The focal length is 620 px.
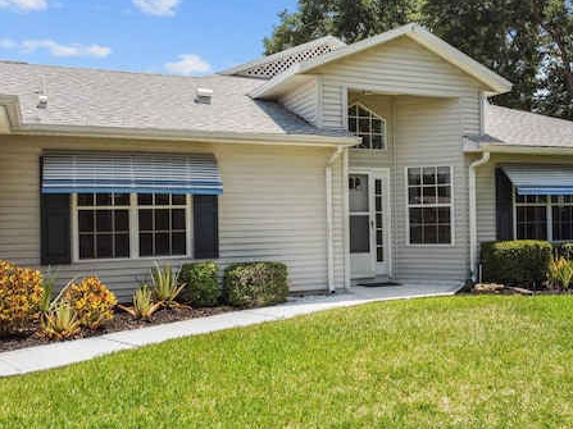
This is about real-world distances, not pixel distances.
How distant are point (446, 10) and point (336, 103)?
580 inches

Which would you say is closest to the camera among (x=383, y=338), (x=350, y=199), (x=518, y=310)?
(x=383, y=338)

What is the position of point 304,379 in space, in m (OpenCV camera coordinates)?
(0.16, 1.48, 5.60)

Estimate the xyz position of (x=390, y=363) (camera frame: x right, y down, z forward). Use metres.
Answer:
(1.01, 1.45, 6.01)

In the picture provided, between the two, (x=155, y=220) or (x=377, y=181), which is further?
(x=377, y=181)

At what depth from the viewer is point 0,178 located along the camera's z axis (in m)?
9.26

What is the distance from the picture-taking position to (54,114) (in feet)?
32.0

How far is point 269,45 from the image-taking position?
30.1 meters

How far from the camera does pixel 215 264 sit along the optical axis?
404 inches

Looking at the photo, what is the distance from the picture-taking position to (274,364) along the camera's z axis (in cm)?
611

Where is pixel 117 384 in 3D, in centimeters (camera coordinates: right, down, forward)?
(-148, 150, 563)

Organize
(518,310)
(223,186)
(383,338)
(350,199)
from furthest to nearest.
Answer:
(350,199) → (223,186) → (518,310) → (383,338)

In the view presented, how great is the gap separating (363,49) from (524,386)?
7492 millimetres

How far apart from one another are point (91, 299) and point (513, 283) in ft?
24.7

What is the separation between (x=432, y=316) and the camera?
8211mm

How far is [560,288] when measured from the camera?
11130 millimetres

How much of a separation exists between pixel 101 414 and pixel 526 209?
33.7 ft

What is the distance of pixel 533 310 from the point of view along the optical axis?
28.3ft

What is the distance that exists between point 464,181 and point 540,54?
647 inches

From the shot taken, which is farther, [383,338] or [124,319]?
[124,319]

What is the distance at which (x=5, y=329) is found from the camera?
307 inches

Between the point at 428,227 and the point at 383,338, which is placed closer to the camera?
the point at 383,338

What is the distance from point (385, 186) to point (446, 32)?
42.5 feet
